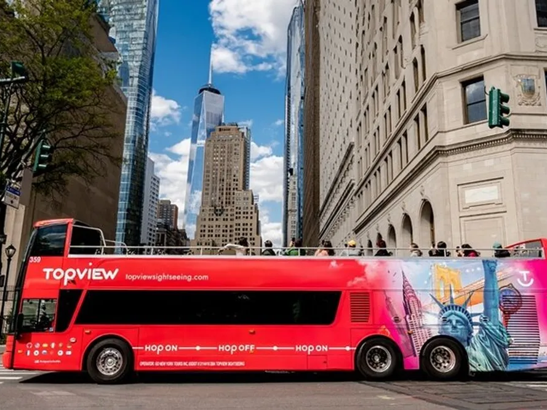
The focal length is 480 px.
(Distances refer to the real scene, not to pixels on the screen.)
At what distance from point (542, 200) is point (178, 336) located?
56.0 ft

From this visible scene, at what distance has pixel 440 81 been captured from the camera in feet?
80.7

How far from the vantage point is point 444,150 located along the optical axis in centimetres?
2367

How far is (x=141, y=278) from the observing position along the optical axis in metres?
12.0

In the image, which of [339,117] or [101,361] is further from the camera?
[339,117]

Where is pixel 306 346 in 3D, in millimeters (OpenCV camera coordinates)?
(813, 3531, 11838)

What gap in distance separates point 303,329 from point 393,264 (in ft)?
9.55

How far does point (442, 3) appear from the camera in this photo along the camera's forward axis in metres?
25.3

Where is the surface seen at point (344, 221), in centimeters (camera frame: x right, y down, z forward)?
(931, 219, 6252)

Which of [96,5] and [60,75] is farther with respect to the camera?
[96,5]

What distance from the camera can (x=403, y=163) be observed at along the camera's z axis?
3072cm

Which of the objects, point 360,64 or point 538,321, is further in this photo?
point 360,64

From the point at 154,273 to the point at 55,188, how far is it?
16782 millimetres

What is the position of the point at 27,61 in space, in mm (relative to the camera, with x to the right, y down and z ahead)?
(-11697, -6863, 22977)

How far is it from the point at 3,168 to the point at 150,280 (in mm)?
14501

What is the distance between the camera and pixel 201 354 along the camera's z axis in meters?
11.8

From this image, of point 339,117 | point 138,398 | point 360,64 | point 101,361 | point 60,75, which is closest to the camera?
point 138,398

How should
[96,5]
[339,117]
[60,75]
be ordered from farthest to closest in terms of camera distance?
[339,117] → [96,5] → [60,75]

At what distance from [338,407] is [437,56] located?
70.9ft

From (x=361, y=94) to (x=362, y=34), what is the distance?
628 cm

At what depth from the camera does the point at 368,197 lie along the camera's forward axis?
43437 millimetres

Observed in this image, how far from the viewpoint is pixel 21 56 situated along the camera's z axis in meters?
23.0

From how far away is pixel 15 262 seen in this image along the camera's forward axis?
39943 mm
